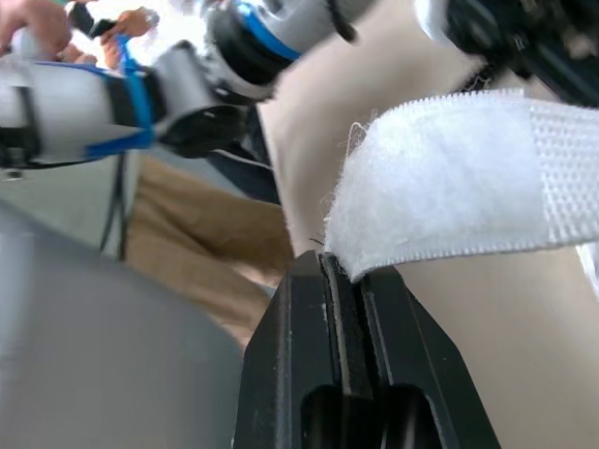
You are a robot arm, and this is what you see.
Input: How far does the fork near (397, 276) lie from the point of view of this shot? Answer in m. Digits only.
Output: not in view
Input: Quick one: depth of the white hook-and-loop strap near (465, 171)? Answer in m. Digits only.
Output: 0.064
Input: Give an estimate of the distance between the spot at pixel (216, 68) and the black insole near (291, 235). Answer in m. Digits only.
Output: not in view
